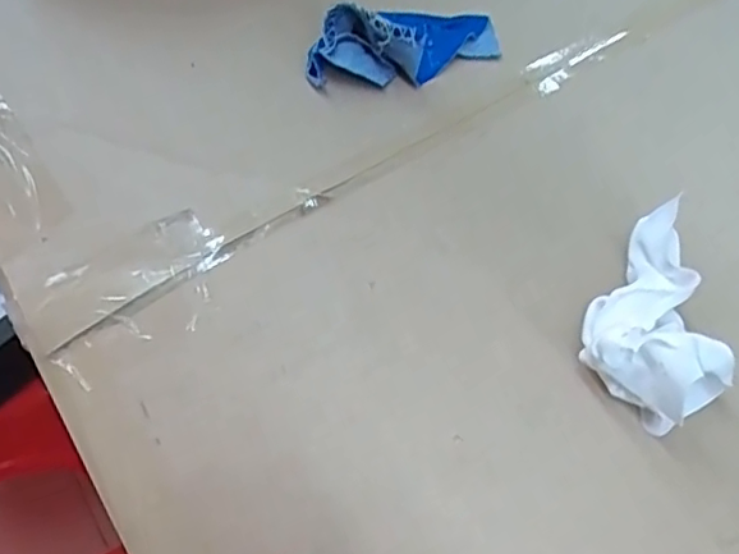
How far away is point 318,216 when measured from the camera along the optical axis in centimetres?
31.2

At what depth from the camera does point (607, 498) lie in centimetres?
25.2

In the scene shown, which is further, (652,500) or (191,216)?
(191,216)

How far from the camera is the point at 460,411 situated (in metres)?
0.267

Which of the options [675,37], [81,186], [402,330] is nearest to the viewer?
[402,330]

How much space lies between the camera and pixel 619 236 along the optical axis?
296 millimetres

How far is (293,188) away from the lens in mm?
314

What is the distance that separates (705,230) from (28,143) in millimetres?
297

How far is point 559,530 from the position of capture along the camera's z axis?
246mm

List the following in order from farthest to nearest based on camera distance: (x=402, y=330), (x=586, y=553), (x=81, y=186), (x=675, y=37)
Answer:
1. (x=675, y=37)
2. (x=81, y=186)
3. (x=402, y=330)
4. (x=586, y=553)

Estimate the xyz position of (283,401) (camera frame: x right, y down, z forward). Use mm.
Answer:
(-32, 45, 271)

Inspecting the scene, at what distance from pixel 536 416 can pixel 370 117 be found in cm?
15.6

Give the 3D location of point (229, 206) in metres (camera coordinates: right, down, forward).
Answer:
(-0.059, -0.029, 0.310)

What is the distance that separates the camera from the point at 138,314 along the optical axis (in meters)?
0.293

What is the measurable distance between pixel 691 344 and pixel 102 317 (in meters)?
0.217

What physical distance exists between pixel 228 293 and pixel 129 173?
76 millimetres

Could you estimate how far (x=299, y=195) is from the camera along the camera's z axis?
0.314 metres

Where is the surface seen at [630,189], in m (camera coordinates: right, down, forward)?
(0.109, -0.036, 0.310)

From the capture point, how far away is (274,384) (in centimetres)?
27.5

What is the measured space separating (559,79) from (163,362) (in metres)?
0.219

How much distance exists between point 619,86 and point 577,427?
0.168m

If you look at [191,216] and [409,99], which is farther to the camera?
[409,99]
